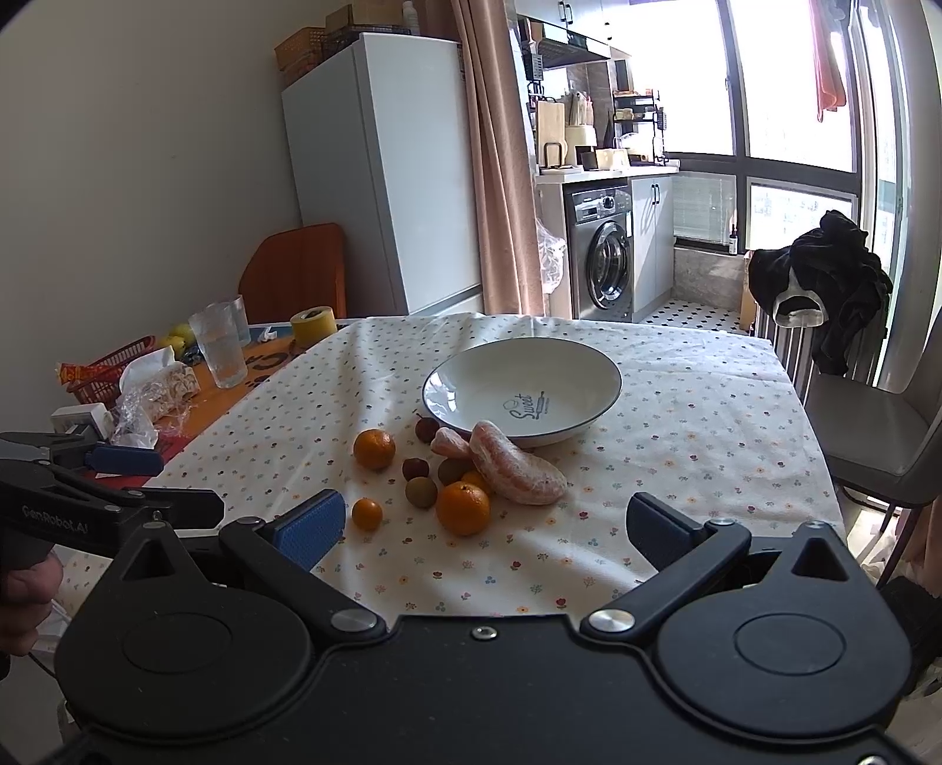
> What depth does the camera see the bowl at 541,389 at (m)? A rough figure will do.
0.50 m
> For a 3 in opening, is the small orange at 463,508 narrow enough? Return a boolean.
true
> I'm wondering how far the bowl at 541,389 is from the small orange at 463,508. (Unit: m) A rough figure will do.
0.22 m
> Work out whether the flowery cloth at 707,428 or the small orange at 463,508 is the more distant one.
the flowery cloth
